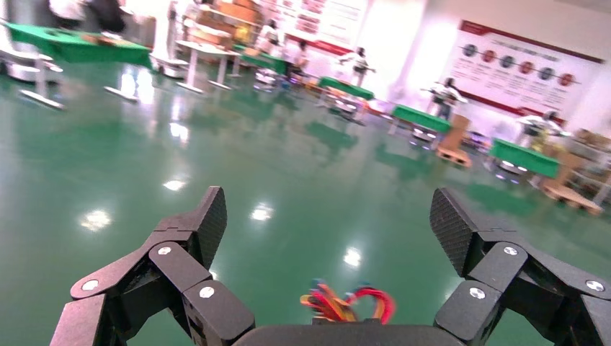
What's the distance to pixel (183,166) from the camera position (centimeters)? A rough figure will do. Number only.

268

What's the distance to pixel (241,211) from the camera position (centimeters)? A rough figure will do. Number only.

233

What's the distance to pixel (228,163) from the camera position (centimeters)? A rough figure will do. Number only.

293

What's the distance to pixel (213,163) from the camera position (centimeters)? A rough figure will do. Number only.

286

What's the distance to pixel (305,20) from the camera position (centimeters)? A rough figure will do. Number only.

598

